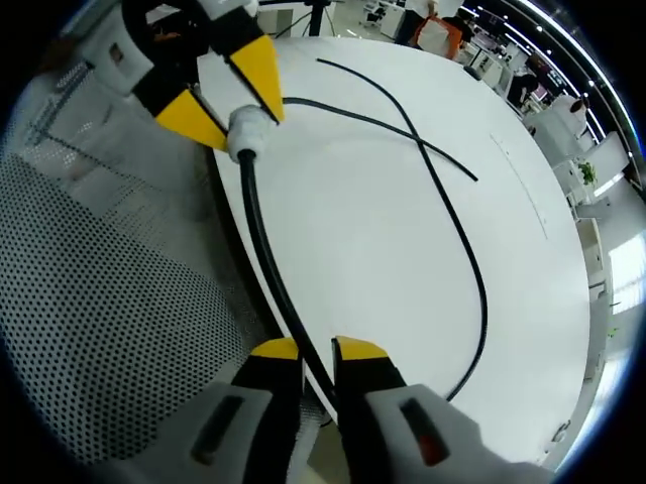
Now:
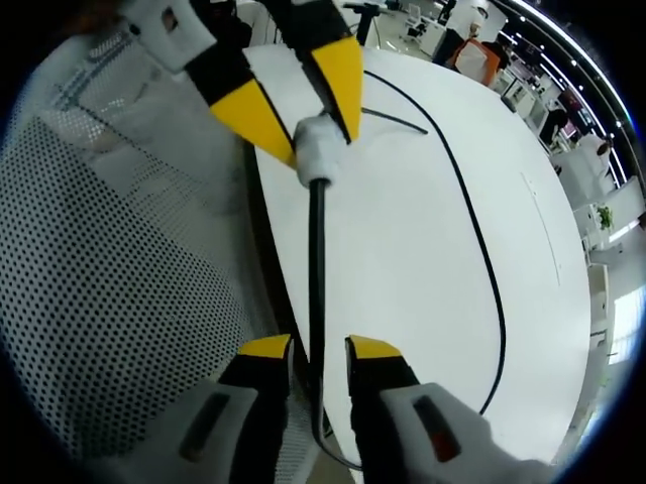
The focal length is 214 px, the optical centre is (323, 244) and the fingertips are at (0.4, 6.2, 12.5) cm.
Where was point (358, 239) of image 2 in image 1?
[321, 224]
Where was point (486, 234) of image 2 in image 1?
[454, 200]
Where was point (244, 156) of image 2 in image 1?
[206, 160]
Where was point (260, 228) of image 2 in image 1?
[228, 227]
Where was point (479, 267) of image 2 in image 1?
[450, 234]
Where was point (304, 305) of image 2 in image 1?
[269, 295]
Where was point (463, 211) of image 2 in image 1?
[428, 181]
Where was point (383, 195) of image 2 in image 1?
[343, 177]
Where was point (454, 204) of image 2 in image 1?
[418, 175]
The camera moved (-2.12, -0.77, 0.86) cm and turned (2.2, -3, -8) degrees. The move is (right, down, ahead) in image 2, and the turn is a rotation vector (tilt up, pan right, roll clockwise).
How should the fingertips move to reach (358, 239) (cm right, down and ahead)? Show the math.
In image 1: (321, 224)
Lens distortion: small
With the camera's turn undone = (321, 224) rotated by (-2.2, 3, 8) degrees = (334, 233)
Disparity in x = 334 - 358 = -24 px
Pixels from centre = 334 - 323 = 11 px
Depth = (focal length · move right - pixels from centre · move ahead) / disparity = (214 · (-2.12) - 11 · 0.86) / (-24) = (-453.68 - 9.46) / (-24) = -463.14 / (-24) = 19.3 cm
Right of the camera ≈ 3.3 cm
Down from the camera ≈ -0.5 cm
Offset = (right, down, depth) - fingertips = (3.3, -0.5, 19.3) - (0.4, 6.2, 12.5) = (2.9, -6.7, 6.8) cm
Between the fingers? no
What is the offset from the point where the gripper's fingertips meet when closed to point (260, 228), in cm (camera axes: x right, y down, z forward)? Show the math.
In image 1: (228, 227)
Lens distortion: too large to triangulate
Depth by eye ≈ 19.8 cm
Right of the camera ≈ -6.0 cm
Down from the camera ≈ -1.5 cm
Offset = (right, down, depth) - fingertips = (-6.0, -1.5, 19.8) - (0.4, 6.2, 12.5) = (-6.4, -7.7, 7.3) cm
Between the fingers? no
